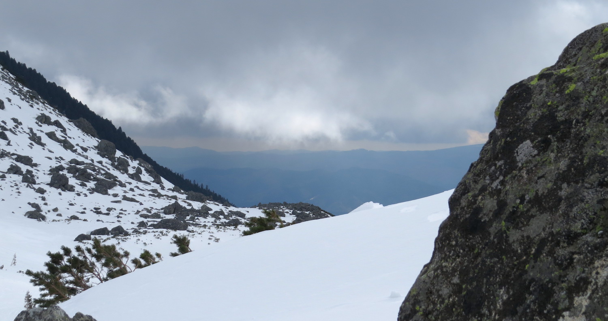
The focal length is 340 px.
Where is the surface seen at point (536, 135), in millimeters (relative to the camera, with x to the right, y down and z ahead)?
(1599, -175, 2318)

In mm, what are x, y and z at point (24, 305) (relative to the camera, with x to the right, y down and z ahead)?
(-8688, 4524, 10477)

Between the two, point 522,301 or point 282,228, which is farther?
point 282,228

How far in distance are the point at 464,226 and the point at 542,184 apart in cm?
58

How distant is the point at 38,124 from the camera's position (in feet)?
201

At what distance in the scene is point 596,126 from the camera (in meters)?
1.99

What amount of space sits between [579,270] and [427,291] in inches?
38.0

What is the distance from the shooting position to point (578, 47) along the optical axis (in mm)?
3033

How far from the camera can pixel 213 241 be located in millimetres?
29312

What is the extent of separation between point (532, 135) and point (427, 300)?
1.36 metres

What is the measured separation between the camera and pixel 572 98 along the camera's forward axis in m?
2.23

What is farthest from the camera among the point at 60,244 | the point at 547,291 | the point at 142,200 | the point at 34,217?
the point at 142,200

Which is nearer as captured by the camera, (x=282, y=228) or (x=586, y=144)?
(x=586, y=144)

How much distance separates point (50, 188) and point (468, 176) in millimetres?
51020

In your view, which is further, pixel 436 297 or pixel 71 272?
pixel 71 272

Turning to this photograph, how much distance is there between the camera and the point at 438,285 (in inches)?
91.6

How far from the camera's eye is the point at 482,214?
236cm

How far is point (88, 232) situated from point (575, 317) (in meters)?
36.6

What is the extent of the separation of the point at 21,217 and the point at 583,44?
4088cm

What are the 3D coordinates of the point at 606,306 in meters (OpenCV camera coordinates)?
(1.25, 0.60, 1.39)

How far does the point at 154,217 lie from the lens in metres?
40.8

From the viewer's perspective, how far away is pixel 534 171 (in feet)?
7.16

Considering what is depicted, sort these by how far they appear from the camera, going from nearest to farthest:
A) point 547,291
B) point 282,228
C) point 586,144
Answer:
1. point 547,291
2. point 586,144
3. point 282,228
